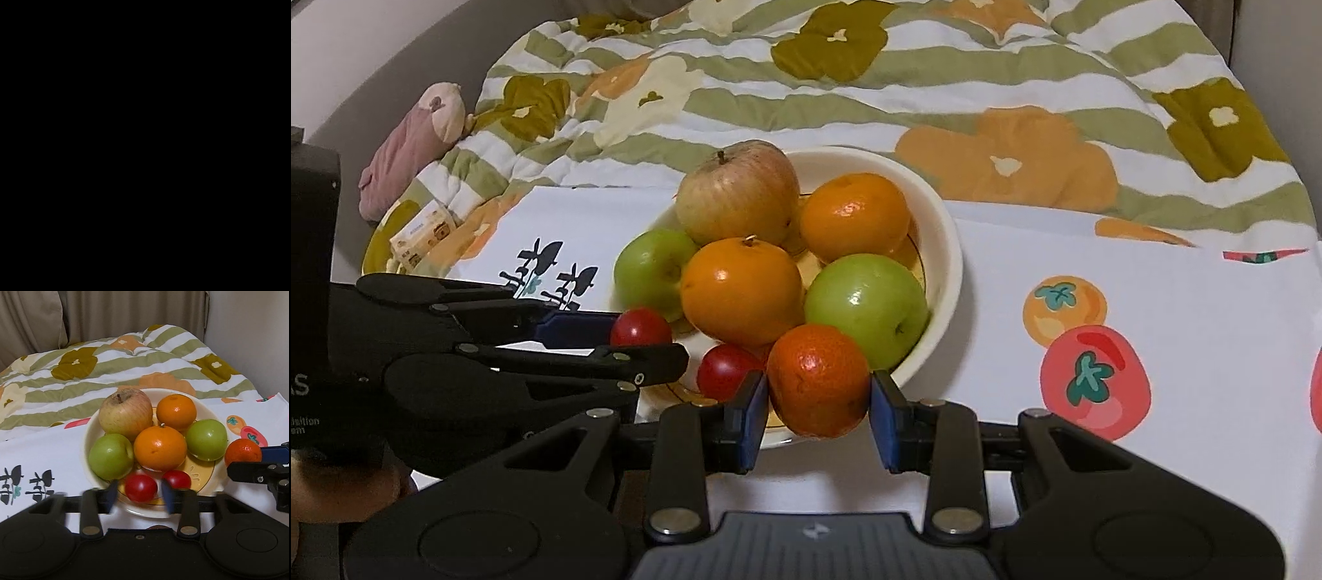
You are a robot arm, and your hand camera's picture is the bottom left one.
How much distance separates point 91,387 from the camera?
2.057 feet

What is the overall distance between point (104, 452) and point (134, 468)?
49 millimetres

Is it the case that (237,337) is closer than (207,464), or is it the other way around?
(207,464)

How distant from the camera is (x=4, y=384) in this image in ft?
2.193

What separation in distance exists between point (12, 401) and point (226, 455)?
0.876 m

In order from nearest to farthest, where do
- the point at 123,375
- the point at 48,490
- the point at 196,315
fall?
the point at 48,490 → the point at 123,375 → the point at 196,315

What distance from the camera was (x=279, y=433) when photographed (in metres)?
0.255

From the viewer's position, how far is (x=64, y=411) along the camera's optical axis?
0.567 m

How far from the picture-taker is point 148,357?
2.273 feet

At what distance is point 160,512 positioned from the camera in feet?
0.482

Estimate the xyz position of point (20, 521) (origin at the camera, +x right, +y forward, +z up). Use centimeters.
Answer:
(-5.7, 5.3, -3.9)

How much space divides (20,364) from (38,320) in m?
0.329

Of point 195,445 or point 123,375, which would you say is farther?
point 123,375

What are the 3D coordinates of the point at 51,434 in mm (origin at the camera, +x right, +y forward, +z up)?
(-163, 257, 4)

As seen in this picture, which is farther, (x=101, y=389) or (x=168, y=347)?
(x=168, y=347)

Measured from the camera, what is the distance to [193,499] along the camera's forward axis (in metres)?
0.088

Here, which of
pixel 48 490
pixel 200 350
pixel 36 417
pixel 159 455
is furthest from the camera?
pixel 200 350

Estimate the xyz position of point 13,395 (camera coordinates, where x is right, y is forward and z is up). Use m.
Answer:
(-0.654, 0.622, 0.217)

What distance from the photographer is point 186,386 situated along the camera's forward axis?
1.968 ft

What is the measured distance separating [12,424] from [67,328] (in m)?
0.741

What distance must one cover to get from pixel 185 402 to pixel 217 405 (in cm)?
11.6

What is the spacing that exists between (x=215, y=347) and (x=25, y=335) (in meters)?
1.401

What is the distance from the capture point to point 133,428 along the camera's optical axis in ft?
0.636
